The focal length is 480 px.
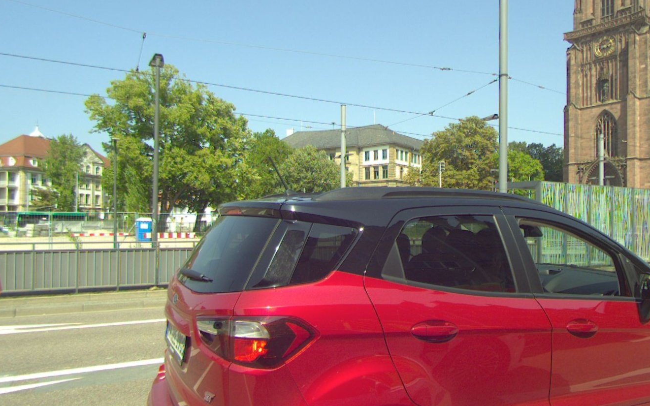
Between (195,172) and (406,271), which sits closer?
(406,271)

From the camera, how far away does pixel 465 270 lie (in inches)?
109

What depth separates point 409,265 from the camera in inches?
132

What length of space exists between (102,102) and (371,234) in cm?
6244

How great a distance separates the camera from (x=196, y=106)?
64446 millimetres

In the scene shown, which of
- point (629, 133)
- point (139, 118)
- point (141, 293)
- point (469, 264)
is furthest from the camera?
point (629, 133)

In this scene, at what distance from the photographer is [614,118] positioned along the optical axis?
75038mm

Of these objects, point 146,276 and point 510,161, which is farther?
point 510,161

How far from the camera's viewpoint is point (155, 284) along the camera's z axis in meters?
10.0

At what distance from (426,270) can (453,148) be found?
7778 centimetres

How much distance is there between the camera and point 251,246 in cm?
183

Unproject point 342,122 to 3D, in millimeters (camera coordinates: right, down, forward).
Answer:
(862, -3814, 23929)

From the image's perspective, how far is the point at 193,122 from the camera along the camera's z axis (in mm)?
61555

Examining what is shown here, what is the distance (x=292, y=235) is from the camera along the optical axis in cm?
202

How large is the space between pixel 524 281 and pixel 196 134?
2491 inches

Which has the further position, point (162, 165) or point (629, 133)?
point (629, 133)

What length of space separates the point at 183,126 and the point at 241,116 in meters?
12.0

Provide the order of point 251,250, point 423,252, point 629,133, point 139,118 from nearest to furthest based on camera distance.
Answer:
point 251,250 → point 423,252 → point 139,118 → point 629,133

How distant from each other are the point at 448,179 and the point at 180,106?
4165cm

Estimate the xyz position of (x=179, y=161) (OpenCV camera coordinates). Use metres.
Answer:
(-17.02, -4.62, 57.99)

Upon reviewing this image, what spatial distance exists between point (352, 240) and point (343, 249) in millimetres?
118

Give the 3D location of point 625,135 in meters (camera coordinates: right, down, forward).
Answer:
(45.88, -9.98, 72.27)

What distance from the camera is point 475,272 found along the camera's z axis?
108 inches
